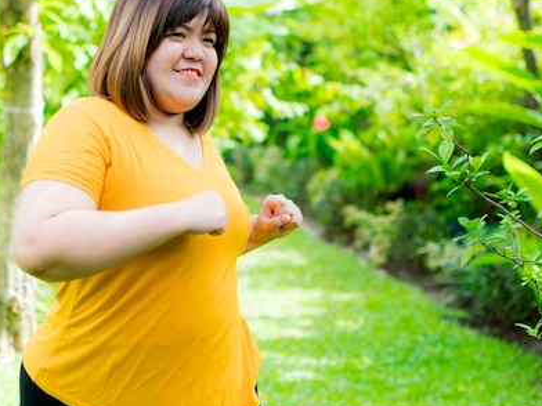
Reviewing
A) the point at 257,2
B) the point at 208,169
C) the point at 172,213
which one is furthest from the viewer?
the point at 257,2

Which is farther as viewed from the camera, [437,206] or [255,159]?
[255,159]

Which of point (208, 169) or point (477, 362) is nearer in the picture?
point (208, 169)

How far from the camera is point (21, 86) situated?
15.9 ft

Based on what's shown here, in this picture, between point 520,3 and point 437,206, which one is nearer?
point 520,3

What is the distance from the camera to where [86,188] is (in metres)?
1.78

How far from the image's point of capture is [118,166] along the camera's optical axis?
6.15 feet

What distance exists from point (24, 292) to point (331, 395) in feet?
5.23

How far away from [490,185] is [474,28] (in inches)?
64.3

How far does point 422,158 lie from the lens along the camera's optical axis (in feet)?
28.8

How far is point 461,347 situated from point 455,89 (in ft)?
8.71

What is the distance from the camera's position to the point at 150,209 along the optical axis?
1661 millimetres

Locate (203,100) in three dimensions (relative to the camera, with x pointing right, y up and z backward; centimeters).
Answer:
(-15, 23, -222)

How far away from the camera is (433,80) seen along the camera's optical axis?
8.48 meters

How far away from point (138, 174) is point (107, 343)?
331 millimetres

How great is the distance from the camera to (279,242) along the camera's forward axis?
10488 mm

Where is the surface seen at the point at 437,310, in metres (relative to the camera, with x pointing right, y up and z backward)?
(1.17, -0.76, -7.12)

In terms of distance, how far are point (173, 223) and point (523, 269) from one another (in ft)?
3.57

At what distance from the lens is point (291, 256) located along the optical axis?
9.50m

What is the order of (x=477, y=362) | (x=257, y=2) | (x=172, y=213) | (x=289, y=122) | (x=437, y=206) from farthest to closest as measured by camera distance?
(x=289, y=122)
(x=437, y=206)
(x=257, y=2)
(x=477, y=362)
(x=172, y=213)

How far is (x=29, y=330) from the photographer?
4952 mm

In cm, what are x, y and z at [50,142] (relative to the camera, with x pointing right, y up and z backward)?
(-40, 11, -181)

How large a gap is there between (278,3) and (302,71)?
343 centimetres
